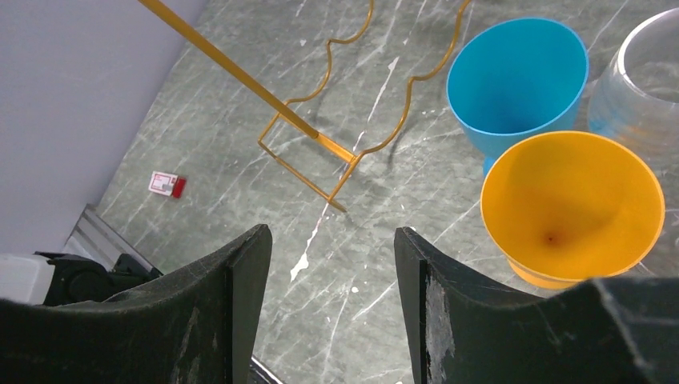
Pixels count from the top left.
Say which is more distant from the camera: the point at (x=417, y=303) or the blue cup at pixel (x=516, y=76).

blue cup at pixel (x=516, y=76)

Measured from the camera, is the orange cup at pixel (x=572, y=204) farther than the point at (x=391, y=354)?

no

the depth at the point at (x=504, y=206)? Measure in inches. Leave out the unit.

9.1

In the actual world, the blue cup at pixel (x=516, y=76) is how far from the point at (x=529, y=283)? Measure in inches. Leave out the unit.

7.3

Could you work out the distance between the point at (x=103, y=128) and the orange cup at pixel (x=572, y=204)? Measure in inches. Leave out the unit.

30.6

